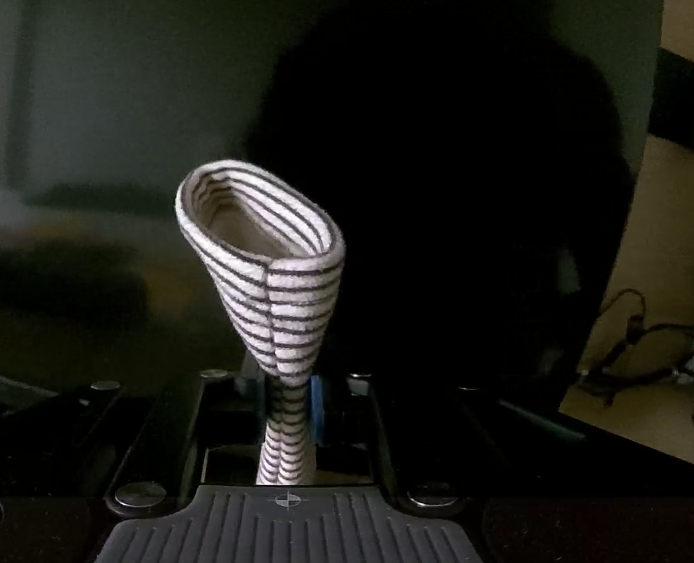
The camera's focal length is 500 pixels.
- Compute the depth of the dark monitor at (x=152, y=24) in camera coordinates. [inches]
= 7.9
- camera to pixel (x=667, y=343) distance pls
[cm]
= 51.3
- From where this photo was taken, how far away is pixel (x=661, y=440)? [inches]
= 18.3
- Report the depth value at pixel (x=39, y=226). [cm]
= 24.0
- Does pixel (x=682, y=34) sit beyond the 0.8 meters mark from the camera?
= no
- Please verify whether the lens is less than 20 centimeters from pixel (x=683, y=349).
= no
